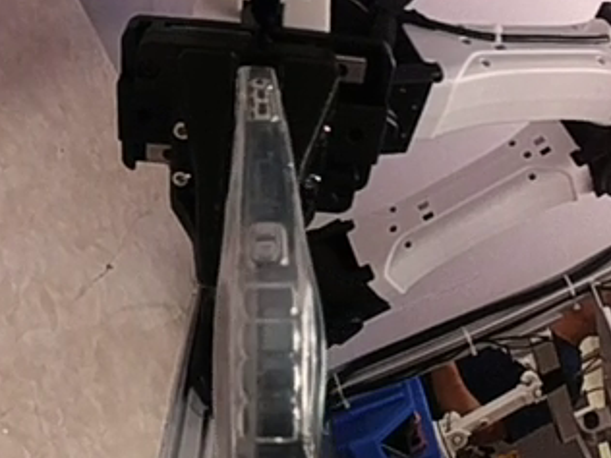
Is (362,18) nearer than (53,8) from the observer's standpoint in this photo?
Yes

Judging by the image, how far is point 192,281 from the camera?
601 millimetres

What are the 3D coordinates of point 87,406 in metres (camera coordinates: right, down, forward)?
(-0.115, 0.097, 0.348)

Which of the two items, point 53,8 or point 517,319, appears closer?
point 53,8

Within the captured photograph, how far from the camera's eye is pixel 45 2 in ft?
1.676

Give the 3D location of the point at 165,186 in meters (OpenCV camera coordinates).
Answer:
(-0.133, -0.040, 0.638)

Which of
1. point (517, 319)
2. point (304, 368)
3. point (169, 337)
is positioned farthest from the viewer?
point (517, 319)

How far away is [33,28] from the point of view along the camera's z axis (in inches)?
18.52

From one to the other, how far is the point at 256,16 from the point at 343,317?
0.344 meters

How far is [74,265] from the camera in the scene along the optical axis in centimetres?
39.9

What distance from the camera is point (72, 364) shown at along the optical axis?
1.151ft

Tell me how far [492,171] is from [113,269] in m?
0.310

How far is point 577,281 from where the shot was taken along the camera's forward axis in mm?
819

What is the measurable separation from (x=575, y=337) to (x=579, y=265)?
100 mm

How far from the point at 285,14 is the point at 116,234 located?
288 millimetres

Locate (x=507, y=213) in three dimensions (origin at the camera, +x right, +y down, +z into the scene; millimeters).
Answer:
(165, -11, 543)

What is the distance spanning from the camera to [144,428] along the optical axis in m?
0.402

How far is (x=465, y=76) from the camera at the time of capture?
15.42 inches

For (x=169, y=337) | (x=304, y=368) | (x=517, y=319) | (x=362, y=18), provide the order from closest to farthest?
(x=304, y=368) < (x=362, y=18) < (x=169, y=337) < (x=517, y=319)

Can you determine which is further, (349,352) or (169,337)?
(349,352)

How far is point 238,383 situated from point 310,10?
18.9cm

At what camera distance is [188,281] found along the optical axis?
1.950 ft

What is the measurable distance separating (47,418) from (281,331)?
26.9cm
